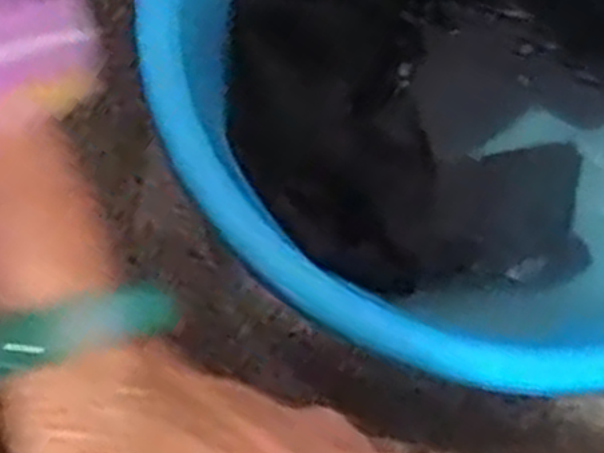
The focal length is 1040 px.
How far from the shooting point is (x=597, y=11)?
0.549 meters

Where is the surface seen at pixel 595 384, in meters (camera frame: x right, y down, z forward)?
(0.116, 0.061, 0.418)

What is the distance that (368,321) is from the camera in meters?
0.430

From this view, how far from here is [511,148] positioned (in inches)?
21.92

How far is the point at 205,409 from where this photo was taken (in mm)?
288

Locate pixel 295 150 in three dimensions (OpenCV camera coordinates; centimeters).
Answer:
(-0.3, -3.8, 51.8)

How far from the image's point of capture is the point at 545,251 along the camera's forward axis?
53.6 cm

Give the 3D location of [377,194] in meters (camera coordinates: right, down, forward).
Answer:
(0.038, -0.017, 0.530)

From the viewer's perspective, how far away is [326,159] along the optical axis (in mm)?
523

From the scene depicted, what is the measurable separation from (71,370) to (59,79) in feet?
0.263

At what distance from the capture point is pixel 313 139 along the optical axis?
523mm

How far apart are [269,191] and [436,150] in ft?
0.339

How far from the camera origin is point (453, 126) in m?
0.550

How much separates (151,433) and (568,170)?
0.346 metres

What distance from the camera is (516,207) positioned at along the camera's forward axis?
1.785 feet
